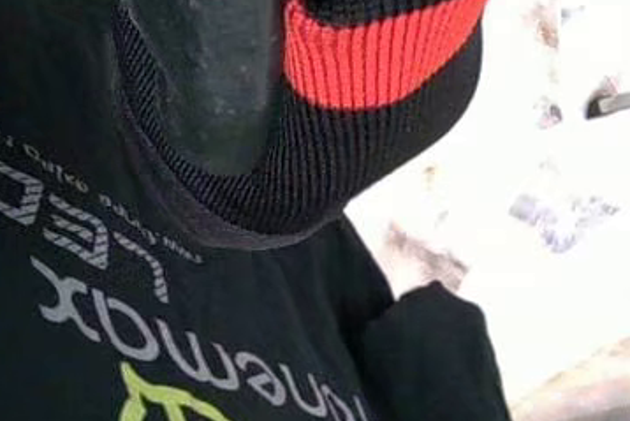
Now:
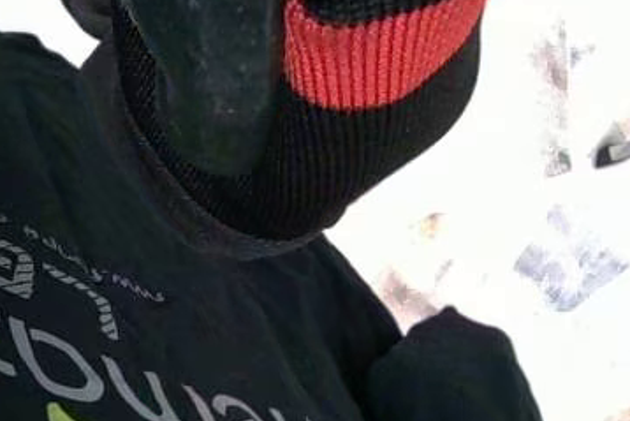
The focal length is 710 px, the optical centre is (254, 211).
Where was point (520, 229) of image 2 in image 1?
[514, 178]
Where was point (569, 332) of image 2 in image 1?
[562, 270]
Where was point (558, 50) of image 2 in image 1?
[549, 10]
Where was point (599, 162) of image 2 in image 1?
[589, 114]
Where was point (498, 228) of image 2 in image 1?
[493, 177]
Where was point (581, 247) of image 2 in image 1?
[573, 194]
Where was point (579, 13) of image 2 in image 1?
out of view
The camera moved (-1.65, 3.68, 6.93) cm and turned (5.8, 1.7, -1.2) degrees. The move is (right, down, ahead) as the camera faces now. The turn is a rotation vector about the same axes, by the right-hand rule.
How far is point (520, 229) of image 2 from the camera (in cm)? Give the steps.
Same point in image 1: (514, 178)
Lens distortion: small
Corrected for the turn = (514, 178) rotated by (-5.8, -1.7, 1.2) degrees = (490, 255)
Shift in x = 490 - 520 = -30 px
Pixels from centre = 490 - 254 = 236 px
Depth = (focal length * move right - pixels from centre * move ahead) / shift = (710 * (-1.65) - 236 * 6.93) / (-30) = (-1171.5 - 1635.48) / (-30) = -2806.98 / (-30) = 93.6 cm
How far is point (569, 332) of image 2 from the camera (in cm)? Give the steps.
Same point in image 1: (562, 270)
Lens distortion: small
Corrected for the turn = (562, 270) rotated by (-5.8, -1.7, 1.2) degrees = (539, 348)
Shift in x = 539 - 569 = -30 px
Pixels from centre = 539 - 254 = 285 px
Depth = (focal length * move right - pixels from centre * move ahead) / shift = (710 * (-1.65) - 285 * 6.93) / (-30) = (-1171.5 - 1975.05) / (-30) = -3146.55 / (-30) = 104.9 cm
